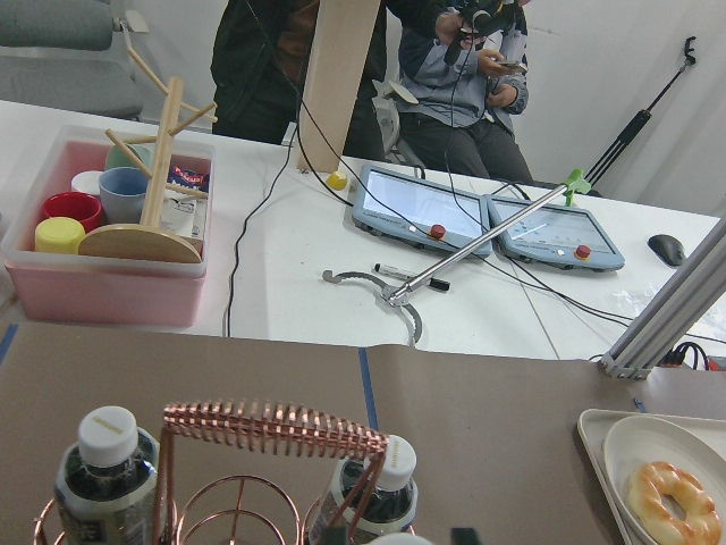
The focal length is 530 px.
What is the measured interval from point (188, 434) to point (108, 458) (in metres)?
0.115

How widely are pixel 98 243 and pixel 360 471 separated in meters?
0.471

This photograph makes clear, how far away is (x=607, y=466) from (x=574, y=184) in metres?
0.828

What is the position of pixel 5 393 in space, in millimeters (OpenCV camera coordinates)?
(-355, 117, 519)

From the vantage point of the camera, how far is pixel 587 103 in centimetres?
266.0

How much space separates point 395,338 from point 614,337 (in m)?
0.453

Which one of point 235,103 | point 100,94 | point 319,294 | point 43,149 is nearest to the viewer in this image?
point 319,294

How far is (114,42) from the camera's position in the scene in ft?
6.630

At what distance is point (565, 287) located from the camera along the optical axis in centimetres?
109.2

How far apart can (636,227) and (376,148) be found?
72.0 cm

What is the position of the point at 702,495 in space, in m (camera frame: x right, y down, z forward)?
(0.388, 0.252, 0.600)

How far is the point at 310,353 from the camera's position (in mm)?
655

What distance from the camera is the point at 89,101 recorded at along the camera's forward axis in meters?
1.797

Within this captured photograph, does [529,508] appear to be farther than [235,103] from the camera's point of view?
No

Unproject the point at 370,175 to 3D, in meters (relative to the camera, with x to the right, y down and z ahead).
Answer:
(0.015, -0.222, 1.173)

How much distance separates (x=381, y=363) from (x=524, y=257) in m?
0.561

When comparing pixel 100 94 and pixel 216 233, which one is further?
pixel 100 94

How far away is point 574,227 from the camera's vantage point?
123.7cm

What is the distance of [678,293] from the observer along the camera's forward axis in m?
0.663

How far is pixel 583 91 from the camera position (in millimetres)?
2611

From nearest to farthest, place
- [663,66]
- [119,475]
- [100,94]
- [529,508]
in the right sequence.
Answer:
[119,475] → [529,508] → [100,94] → [663,66]

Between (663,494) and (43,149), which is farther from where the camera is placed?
(43,149)

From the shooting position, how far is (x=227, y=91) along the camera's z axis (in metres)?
1.367
